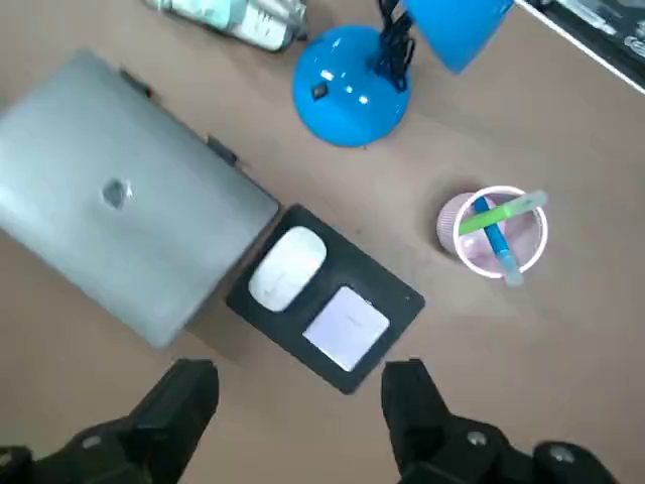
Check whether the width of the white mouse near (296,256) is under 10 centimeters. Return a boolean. true
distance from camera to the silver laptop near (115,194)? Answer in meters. 0.436 meters
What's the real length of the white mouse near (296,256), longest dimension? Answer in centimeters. 11.1 centimeters
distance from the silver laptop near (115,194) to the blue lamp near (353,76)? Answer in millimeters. 305 millimeters
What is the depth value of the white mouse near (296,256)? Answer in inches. 18.4 inches
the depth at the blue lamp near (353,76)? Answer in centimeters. 45.8 centimeters
